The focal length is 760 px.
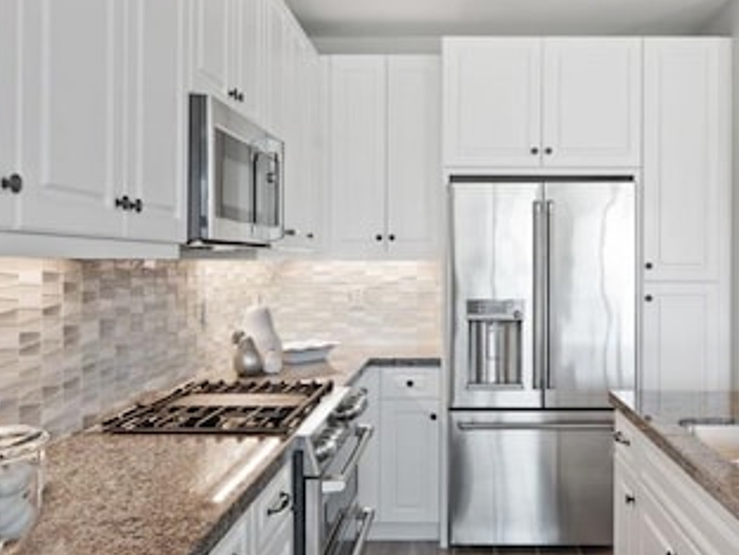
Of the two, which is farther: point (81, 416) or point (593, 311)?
point (593, 311)

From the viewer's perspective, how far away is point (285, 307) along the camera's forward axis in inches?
175

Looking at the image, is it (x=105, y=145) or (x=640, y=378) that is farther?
(x=640, y=378)

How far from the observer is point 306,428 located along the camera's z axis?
223 centimetres

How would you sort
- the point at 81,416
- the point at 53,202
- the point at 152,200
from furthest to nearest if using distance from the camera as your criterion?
1. the point at 81,416
2. the point at 152,200
3. the point at 53,202

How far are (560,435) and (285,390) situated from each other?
4.73ft

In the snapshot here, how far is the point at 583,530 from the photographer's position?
3.56 m

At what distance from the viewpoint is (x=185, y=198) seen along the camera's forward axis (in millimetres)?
2172

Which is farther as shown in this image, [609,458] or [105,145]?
[609,458]

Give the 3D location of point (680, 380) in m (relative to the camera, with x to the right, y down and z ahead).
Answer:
(1.54, 0.51, 3.56)

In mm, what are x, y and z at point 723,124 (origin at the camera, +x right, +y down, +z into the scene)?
(1751, -761, 3526)

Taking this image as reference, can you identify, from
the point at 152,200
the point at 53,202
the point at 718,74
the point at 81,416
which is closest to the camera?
the point at 53,202

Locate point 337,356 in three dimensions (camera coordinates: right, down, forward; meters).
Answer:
(-0.14, 0.41, 3.98)

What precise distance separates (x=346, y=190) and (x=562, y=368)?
4.86 feet

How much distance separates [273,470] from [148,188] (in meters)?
0.73

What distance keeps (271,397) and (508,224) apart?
1.50 metres

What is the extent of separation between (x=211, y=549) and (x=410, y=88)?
308 cm

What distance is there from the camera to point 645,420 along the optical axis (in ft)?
6.84

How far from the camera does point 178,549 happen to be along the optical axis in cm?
132

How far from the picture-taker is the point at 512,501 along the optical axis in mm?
3647

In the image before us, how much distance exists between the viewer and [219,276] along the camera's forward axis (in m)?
3.59

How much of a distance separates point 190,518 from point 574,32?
3.61m

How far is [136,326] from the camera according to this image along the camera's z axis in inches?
108
